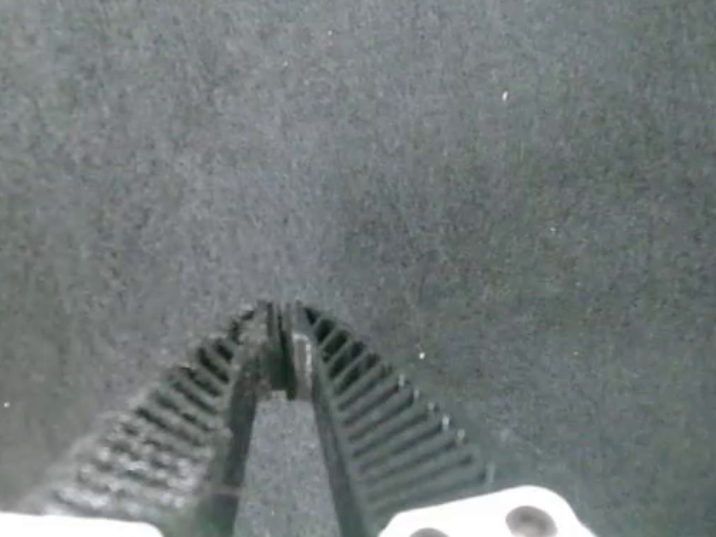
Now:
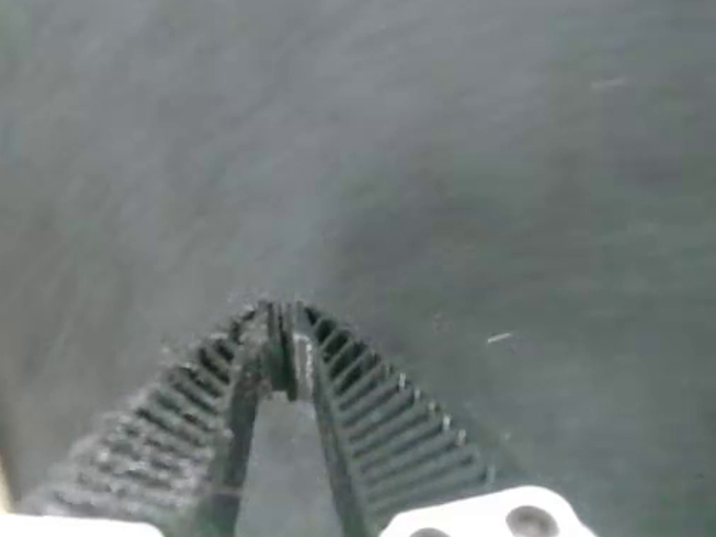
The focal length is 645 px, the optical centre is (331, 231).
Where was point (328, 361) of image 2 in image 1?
on the gripper
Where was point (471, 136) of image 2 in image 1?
[347, 171]
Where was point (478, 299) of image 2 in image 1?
[383, 325]
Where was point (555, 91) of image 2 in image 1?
[418, 117]
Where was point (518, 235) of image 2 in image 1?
[410, 257]
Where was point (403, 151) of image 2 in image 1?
[286, 196]
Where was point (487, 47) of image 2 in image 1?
[347, 87]
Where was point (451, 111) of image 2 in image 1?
[325, 152]
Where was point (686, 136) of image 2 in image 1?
[551, 137]
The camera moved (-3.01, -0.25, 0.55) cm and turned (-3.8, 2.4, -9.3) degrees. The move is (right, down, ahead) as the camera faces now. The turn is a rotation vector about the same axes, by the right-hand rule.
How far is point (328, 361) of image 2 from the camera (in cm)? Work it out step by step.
Same point in image 1: it moves with the camera, so can't triangulate
Depth by eye ≈ 11.1 cm
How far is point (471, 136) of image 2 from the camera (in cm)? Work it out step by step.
Same point in image 1: (347, 171)
Lens distortion: small
Corrected for the turn = (347, 171) rotated by (3.8, -2.4, 9.3) degrees = (333, 129)
Disparity in x = 333 − 471 = -138 px
Pixels from centre = 333 − 331 = 2 px
Depth = (focal length × move right − pixels from centre × move ahead) ÷ disparity = (645 × (-3.01) − 2 × 0.55) ÷ (-138) = (-1941.45 − 1.1) ÷ (-138) = -1942.55 ÷ (-138) = 14.1 cm
